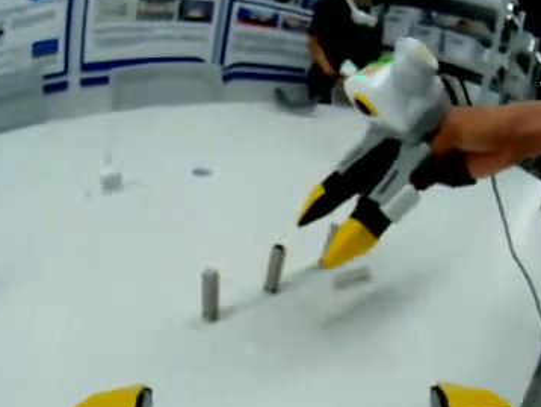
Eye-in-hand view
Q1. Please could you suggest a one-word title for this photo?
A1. Grasping

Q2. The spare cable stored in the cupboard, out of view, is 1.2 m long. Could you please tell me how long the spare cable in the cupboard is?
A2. The spare cable in the cupboard is 1.2 m long.

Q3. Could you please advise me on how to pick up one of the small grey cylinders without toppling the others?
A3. Close the fingertips gently around the sides of one cylinder, then lift it straight up so that it doesn't knock its neighbours.

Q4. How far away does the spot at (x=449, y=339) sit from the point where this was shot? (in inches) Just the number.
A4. 11.5

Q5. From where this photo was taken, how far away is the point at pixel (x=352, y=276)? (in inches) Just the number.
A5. 14.4

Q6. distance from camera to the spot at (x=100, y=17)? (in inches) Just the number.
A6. 60.9

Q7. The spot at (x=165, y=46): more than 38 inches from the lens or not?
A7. Yes

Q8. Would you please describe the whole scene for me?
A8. A hand holds a grey and white gripper with yellow-tipped fingers over a white table with several small grey cylinders on it. Two more yellow tips show at the bottom edge of the view. In the background there are posters, a person in dark clothing and shelves holding boxes.

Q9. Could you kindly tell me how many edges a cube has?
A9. Twelve edges

